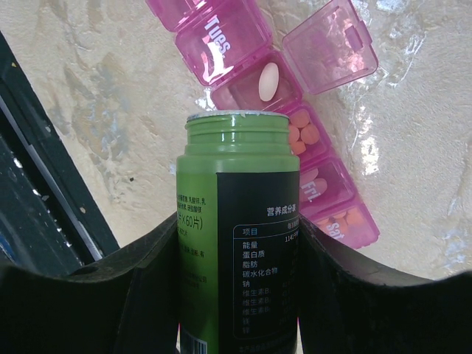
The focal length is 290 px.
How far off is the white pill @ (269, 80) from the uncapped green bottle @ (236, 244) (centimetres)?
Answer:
8.6
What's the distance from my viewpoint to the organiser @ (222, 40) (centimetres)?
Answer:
12.8
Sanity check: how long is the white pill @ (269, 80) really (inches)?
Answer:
0.7
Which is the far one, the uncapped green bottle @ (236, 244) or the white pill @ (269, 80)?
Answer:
white pill
